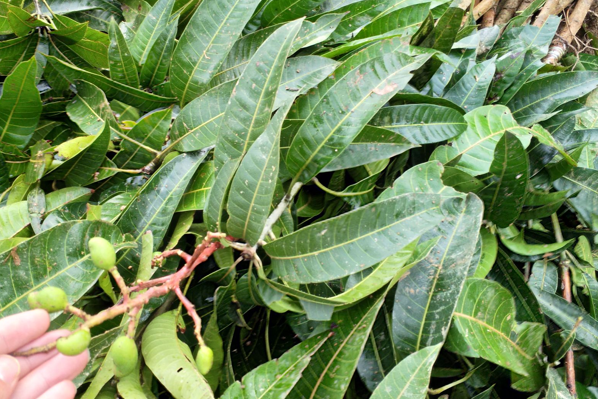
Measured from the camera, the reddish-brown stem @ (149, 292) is 39.7 centimetres away.
